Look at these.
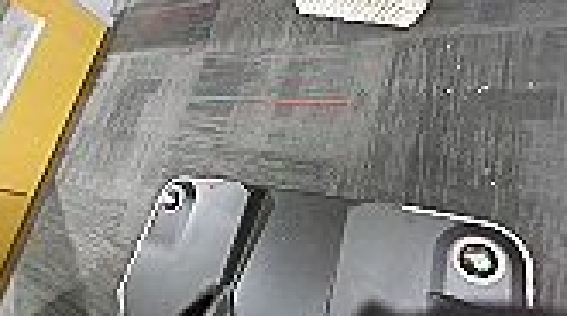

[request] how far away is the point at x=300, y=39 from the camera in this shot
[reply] ~0.98 m
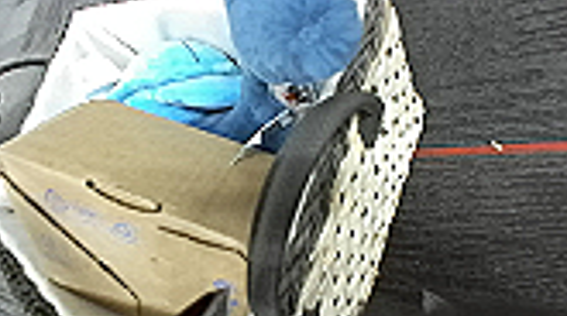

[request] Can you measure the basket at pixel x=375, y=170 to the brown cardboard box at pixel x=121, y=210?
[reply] ~0.16 m
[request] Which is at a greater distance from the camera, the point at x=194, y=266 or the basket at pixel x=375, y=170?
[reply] the basket at pixel x=375, y=170
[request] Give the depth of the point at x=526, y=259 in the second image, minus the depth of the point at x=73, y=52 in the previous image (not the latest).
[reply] -1.20 m
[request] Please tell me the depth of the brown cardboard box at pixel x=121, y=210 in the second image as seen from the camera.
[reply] ~0.15 m
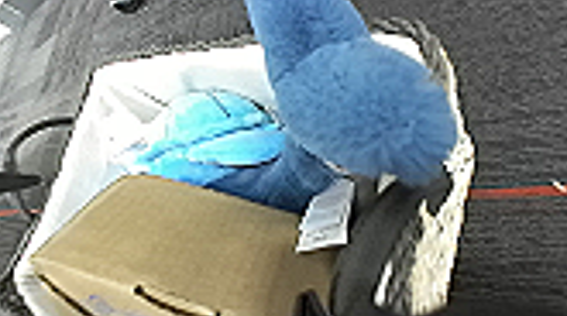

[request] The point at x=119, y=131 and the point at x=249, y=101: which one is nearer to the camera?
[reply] the point at x=249, y=101
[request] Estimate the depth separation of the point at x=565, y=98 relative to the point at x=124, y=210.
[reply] ~0.08 m
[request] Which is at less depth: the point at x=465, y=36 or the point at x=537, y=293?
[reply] the point at x=537, y=293
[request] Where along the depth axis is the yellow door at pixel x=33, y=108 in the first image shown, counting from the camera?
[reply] ~1.32 m
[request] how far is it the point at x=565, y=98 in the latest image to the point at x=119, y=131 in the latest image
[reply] ~0.45 m
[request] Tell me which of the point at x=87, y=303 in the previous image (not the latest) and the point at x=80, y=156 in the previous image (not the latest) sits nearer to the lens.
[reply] the point at x=80, y=156 in the previous image (not the latest)
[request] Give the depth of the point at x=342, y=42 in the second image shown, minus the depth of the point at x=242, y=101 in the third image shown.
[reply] -0.17 m
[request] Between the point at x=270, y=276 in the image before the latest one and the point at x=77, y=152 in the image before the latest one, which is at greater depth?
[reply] the point at x=77, y=152 in the image before the latest one
